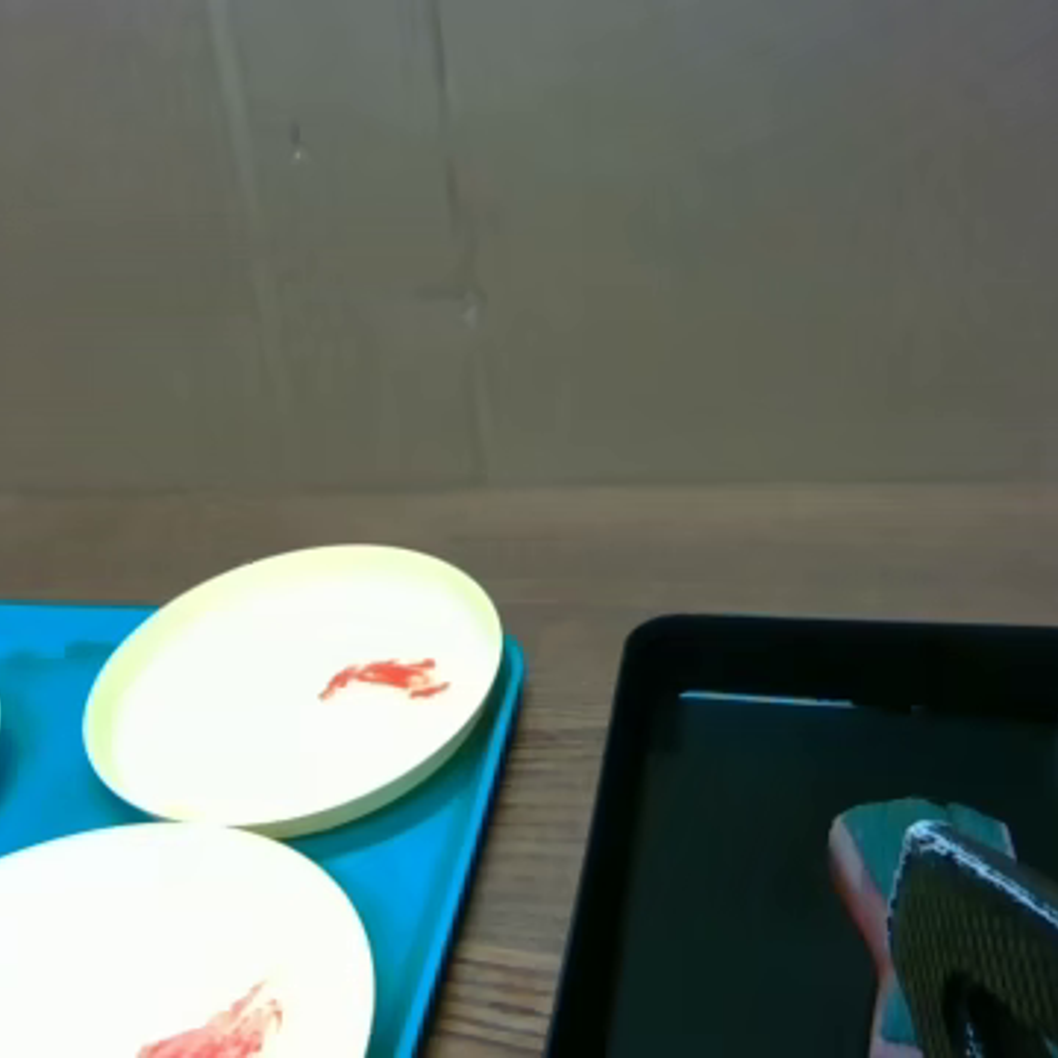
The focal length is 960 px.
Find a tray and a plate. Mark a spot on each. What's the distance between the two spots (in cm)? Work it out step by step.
Tray: pixel (398, 856), depth ≈ 34.4 cm
Plate: pixel (286, 695), depth ≈ 43.5 cm
Difference in the image plane ≈ 6.9 cm
Depth difference = 43.5 - 34.4 = 9.1 cm
Straight-line distance = √(difference in the image plane² + depth difference²) = √(6.9² + 9.1²) = 11.4 cm
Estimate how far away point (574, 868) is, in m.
0.335
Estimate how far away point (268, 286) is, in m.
0.642
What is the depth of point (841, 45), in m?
0.498
